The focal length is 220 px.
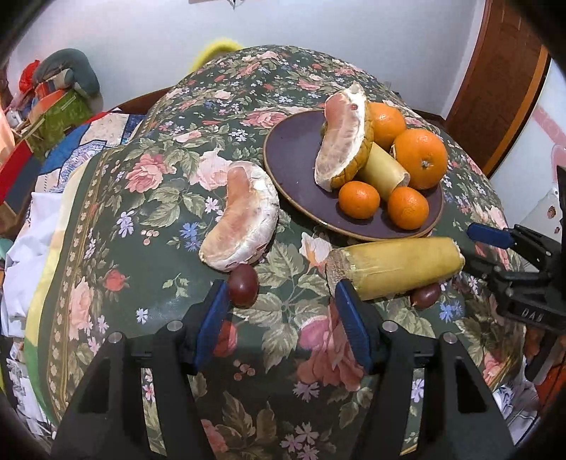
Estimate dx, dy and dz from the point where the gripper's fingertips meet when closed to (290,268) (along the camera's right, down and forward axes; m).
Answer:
(0.005, -0.007, 0.018)

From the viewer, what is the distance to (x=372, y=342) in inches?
2.69

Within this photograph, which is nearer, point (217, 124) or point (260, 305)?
point (260, 305)

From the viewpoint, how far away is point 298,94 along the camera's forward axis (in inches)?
14.04

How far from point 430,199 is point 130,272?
275 millimetres

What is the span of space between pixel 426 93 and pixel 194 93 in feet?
6.879

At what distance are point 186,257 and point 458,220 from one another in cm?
26.6

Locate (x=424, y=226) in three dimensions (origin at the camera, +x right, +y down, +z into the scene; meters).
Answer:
(0.122, -0.001, 0.161)

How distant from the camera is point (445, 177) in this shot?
0.725ft

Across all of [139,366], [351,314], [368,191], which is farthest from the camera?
[368,191]

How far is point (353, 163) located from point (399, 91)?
6.361 feet

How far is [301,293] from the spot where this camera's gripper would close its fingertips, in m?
0.015

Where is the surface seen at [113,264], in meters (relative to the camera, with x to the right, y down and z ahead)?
(-0.131, 0.028, 0.128)

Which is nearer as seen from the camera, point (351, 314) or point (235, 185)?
point (351, 314)

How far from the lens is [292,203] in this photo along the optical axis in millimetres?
162

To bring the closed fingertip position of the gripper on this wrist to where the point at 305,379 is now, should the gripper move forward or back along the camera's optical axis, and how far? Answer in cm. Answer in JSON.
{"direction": "back", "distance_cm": 2.8}

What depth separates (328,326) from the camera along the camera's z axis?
0.123 m

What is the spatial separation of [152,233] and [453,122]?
2.475 meters

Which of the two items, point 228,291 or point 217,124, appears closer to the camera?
point 228,291

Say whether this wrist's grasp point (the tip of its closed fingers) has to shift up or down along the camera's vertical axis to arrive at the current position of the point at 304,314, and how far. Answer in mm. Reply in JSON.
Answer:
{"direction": "down", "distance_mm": 18}

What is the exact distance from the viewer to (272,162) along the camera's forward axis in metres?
0.188

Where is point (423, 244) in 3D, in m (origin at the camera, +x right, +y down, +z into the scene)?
(0.096, 0.011, 0.126)

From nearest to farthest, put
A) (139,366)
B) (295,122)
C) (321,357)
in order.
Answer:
(139,366)
(321,357)
(295,122)

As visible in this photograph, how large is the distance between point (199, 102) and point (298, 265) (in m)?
0.366

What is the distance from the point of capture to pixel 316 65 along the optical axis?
45.1cm

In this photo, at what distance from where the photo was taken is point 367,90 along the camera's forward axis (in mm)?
380

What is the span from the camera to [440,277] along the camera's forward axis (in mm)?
124
